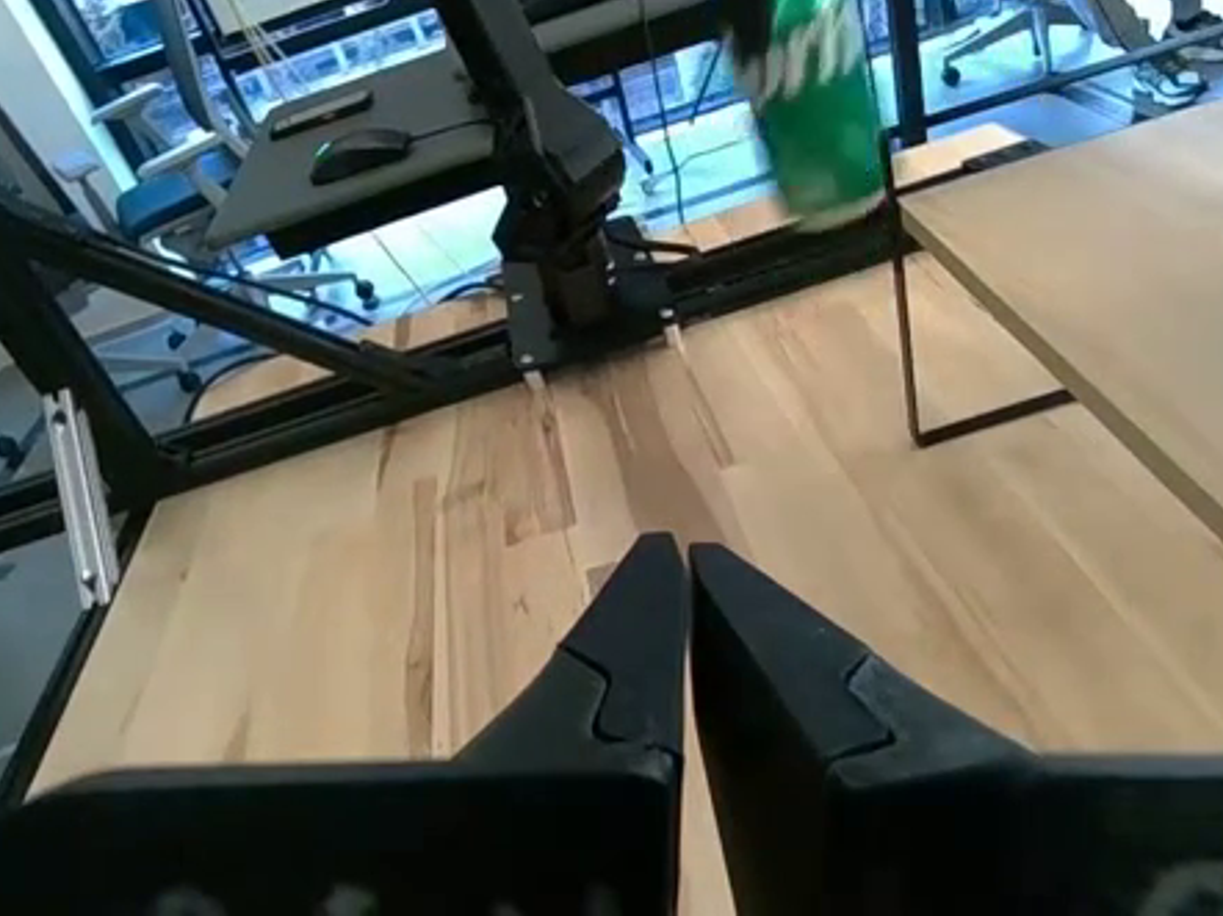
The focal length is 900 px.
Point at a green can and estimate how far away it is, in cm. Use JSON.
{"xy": [806, 81], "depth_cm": 43.0}
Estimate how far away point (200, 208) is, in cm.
266.5
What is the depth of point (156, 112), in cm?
298.2
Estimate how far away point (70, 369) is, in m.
0.615
